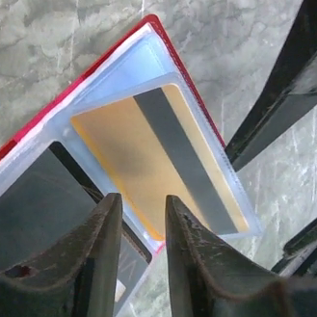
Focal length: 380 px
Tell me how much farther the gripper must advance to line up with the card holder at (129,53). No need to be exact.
8 centimetres.
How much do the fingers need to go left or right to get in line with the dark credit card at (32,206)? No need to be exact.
5 centimetres left.
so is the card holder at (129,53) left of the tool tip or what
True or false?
True.
